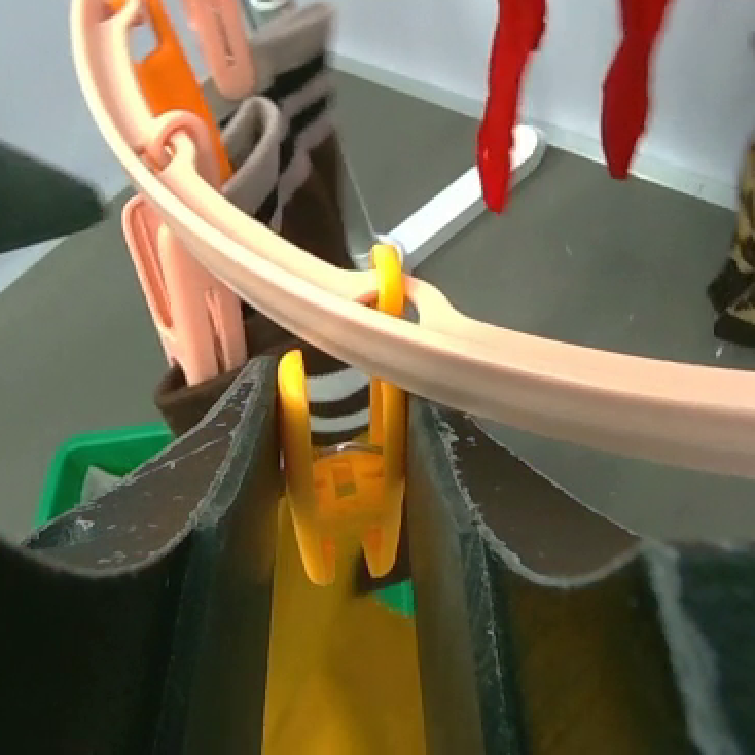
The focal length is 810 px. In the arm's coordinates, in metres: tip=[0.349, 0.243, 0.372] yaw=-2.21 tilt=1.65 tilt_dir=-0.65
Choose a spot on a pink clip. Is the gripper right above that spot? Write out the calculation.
Pink clip: pixel (196, 311)
Where the gripper would land: (348, 377)
Offset right in the picture ≈ -0.035 m
Offset up in the picture ≈ 0.025 m
Picture right, in the arm's axes = (cos(yaw), sin(yaw)) = (cos(-2.21), sin(-2.21)) = (-0.597, -0.803)
Picture up, in the arm's axes = (-sin(yaw), cos(yaw)) = (0.803, -0.597)
Move = offset right * picture right + offset up * picture up = -0.035 * (-0.597, -0.803) + 0.025 * (0.803, -0.597) = (0.041, 0.013) m
New position = tip + move = (0.349, 0.243) + (0.041, 0.013) = (0.390, 0.256) m
Distance to move = sqrt(0.041^2 + 0.013^2) = 0.043 m
Lined up (within 0.02 m)? 0.043 >= 0.02, so no
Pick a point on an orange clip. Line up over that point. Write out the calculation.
Orange clip: pixel (348, 486)
Where the gripper would land: (348, 377)
Offset right in the picture ≈ 0.000 m
Offset up in the picture ≈ -0.022 m
Picture right, in the arm's axes = (cos(yaw), sin(yaw)) = (cos(-2.21), sin(-2.21)) = (-0.597, -0.803)
Picture up, in the arm's axes = (-sin(yaw), cos(yaw)) = (0.803, -0.597)
Move = offset right * picture right + offset up * picture up = 0.000 * (-0.597, -0.803) + (-0.022) * (0.803, -0.597) = (-0.018, 0.013) m
New position = tip + move = (0.349, 0.243) + (-0.018, 0.013) = (0.331, 0.256) m
Distance to move = sqrt((-0.018)^2 + 0.013^2) = 0.022 m
Lined up already (within 0.02 m)? 0.022 >= 0.02, so no
